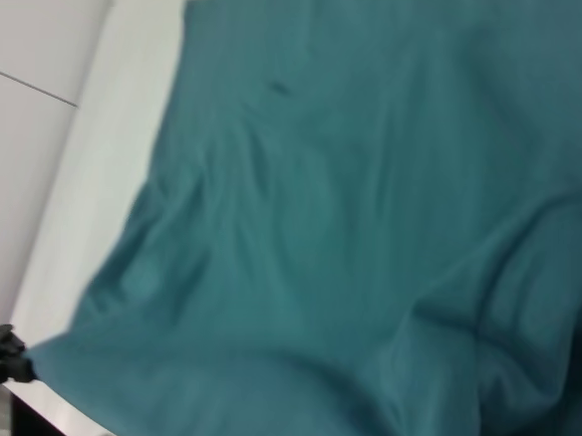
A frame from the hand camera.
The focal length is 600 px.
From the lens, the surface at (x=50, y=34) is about 981 millimetres away.
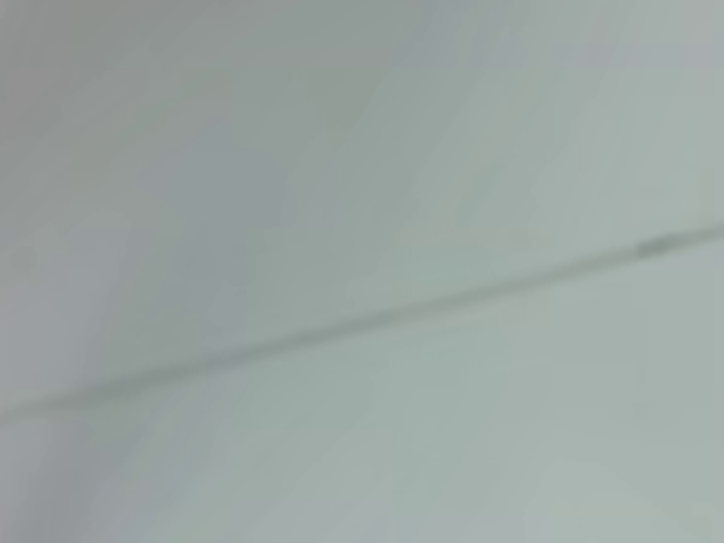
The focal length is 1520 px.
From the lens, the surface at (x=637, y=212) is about 439 millimetres away.
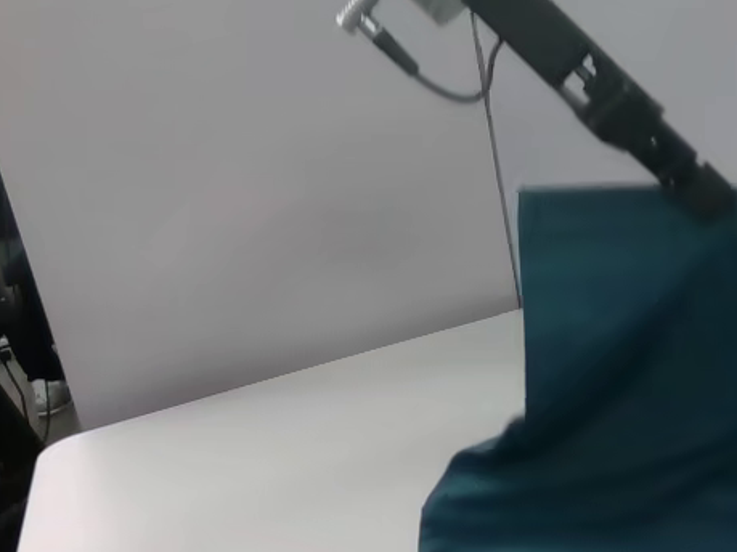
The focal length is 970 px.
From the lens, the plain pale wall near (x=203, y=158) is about 802 millimetres away.
